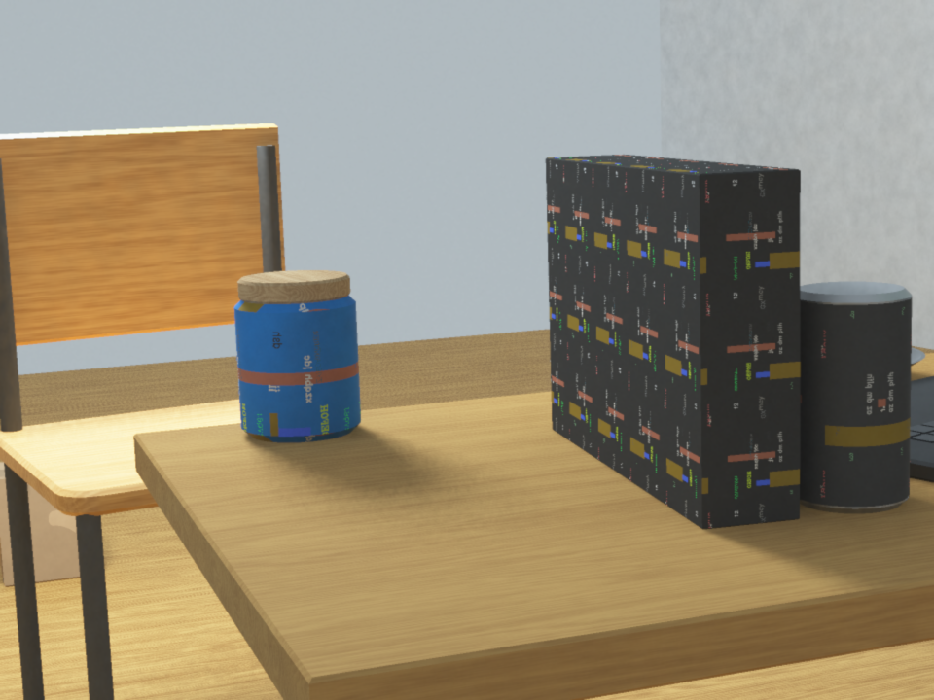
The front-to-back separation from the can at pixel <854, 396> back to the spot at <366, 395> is 384.2 cm.
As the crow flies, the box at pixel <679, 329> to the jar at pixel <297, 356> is 32.0 cm.
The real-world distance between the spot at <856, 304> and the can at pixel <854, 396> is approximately 5.0 cm.
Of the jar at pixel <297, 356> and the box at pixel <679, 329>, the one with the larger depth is the jar.
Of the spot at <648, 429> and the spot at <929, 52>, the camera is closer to the spot at <648, 429>.
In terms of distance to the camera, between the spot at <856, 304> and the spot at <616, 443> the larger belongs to the spot at <616, 443>.
